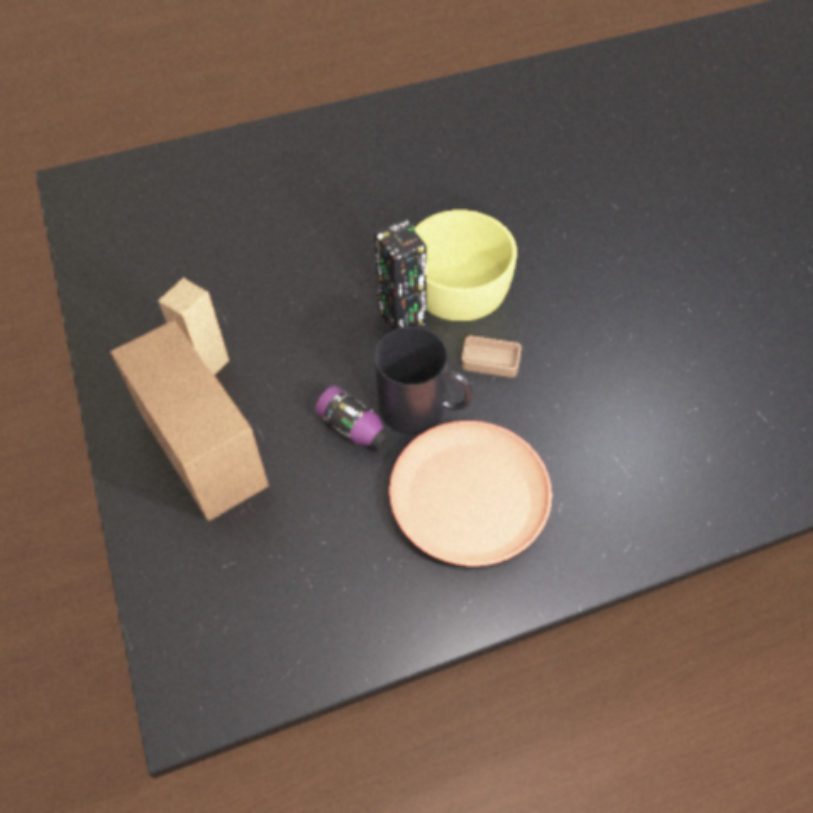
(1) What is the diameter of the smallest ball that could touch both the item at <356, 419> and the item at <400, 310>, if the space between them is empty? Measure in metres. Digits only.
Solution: 0.135
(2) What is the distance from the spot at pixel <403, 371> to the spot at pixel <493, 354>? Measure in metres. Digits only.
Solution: 0.141
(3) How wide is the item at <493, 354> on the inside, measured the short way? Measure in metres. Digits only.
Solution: 0.042
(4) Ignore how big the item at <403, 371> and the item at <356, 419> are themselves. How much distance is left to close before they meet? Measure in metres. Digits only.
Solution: 0.010
